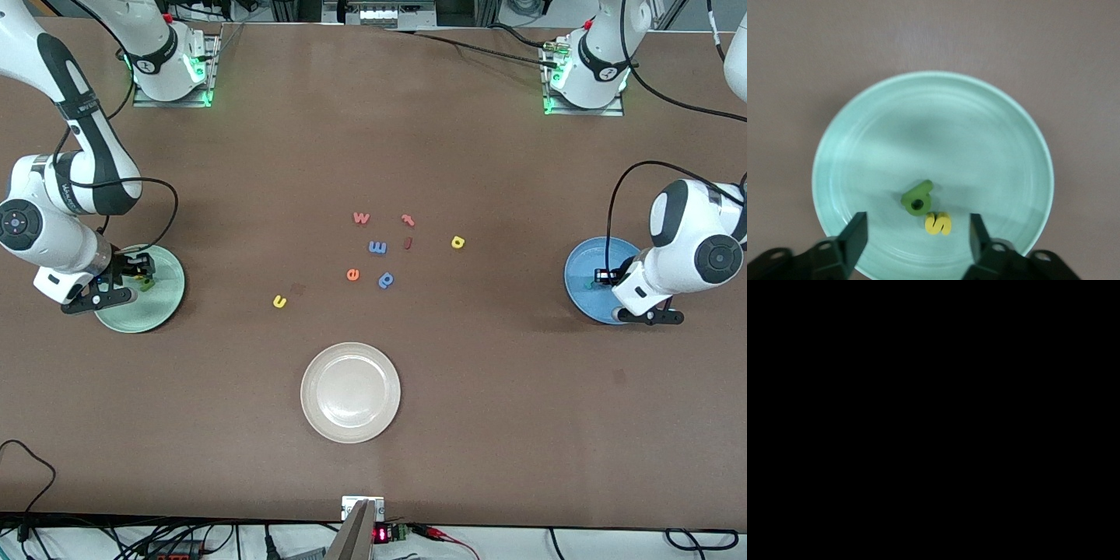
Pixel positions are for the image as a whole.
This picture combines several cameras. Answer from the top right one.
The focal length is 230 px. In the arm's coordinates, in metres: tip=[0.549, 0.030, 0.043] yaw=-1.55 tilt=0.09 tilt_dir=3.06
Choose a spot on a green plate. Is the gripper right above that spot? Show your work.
Green plate: at (980, 134)
Going straight down, the gripper lands at: (923, 196)
Error right in the image ≈ 0.050 m
Error up in the image ≈ 0.058 m
Image right, in the arm's axes = (cos(yaw), sin(yaw)) = (cos(-1.55), sin(-1.55)) = (0.021, -1.000)
Image up, in the arm's axes = (-sin(yaw), cos(yaw)) = (1.000, 0.021)
Move = error right * image right + error up * image up = 0.050 * (0.021, -1.000) + 0.058 * (1.000, 0.021) = (0.059, -0.049) m
New position = tip + move = (0.549, 0.030) + (0.059, -0.049) = (0.608, -0.019) m
Length of the move = sqrt(0.059^2 + (-0.049)^2) = 0.077 m
Lined up (within 0.02 m)? 0.077 >= 0.02, so no
